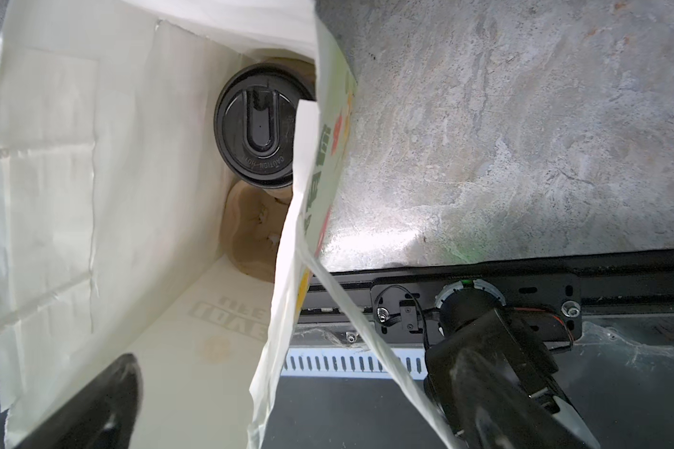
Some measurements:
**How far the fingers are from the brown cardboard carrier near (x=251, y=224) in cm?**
It's 27.8 centimetres.

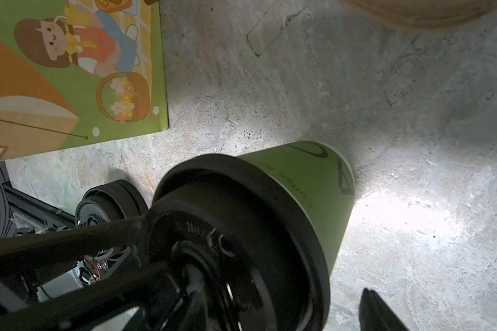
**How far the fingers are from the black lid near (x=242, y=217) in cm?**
It's 3.4 centimetres.

